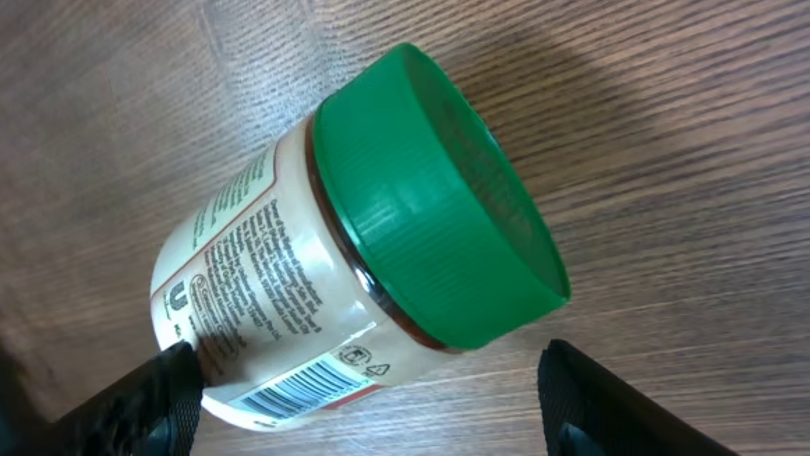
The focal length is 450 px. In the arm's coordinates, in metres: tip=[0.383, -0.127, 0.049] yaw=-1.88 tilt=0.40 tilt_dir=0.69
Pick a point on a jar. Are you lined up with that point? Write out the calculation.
Jar: at (364, 258)
Spot straight below the gripper: (368, 366)
Offset right in the image: about 0.004 m
Offset up in the image: about 0.028 m
Image right, in the arm's axes = (cos(yaw), sin(yaw)) = (cos(-1.88), sin(-1.88)) = (-0.304, -0.953)
Image up, in the arm's axes = (-sin(yaw), cos(yaw)) = (0.953, -0.304)
Move = offset right * image right + offset up * image up = 0.004 * (-0.304, -0.953) + 0.028 * (0.953, -0.304) = (0.025, -0.012) m
New position = tip + move = (0.383, -0.127) + (0.025, -0.012) = (0.408, -0.139) m
Length of the move = sqrt(0.025^2 + (-0.012)^2) = 0.028 m
Lined up (within 0.02 m)? 0.028 >= 0.02, so no
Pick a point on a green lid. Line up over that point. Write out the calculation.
Green lid: at (430, 198)
Spot straight below the gripper: (368, 366)
Offset right in the image: about 0.014 m
Offset up in the image: about 0.040 m
Image right, in the arm's axes = (cos(yaw), sin(yaw)) = (cos(-1.88), sin(-1.88)) = (-0.304, -0.953)
Image up, in the arm's axes = (-sin(yaw), cos(yaw)) = (0.953, -0.304)
Move = offset right * image right + offset up * image up = 0.014 * (-0.304, -0.953) + 0.040 * (0.953, -0.304) = (0.034, -0.026) m
New position = tip + move = (0.383, -0.127) + (0.034, -0.026) = (0.417, -0.153) m
Length of the move = sqrt(0.034^2 + (-0.026)^2) = 0.043 m
Lined up before the move (within 0.02 m)? 0.043 >= 0.02, so no
